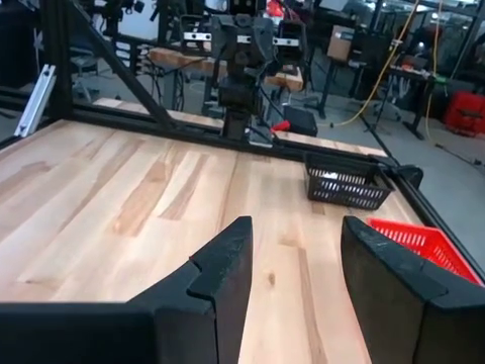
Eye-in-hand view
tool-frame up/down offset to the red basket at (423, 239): 183 mm down
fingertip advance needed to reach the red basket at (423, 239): 307 mm
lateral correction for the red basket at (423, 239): Right
